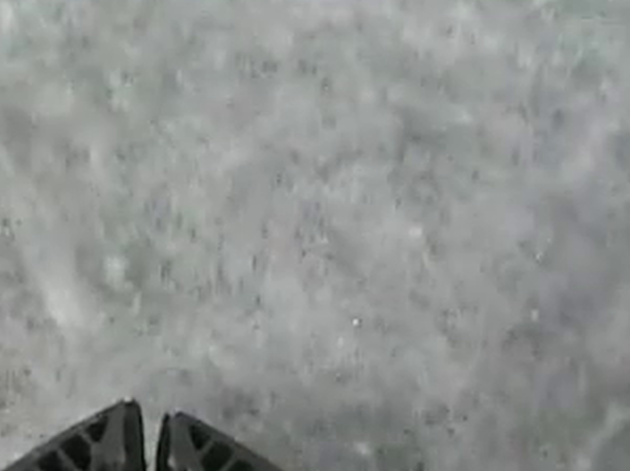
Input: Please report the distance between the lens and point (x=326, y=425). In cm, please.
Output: ~15.0 cm
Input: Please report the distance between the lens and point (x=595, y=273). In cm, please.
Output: ~16.7 cm
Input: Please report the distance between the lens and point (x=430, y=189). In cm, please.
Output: ~16.9 cm
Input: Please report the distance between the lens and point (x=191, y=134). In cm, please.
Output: ~16.6 cm
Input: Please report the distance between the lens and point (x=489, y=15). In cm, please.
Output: ~18.4 cm
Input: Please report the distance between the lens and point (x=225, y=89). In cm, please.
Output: ~17.0 cm
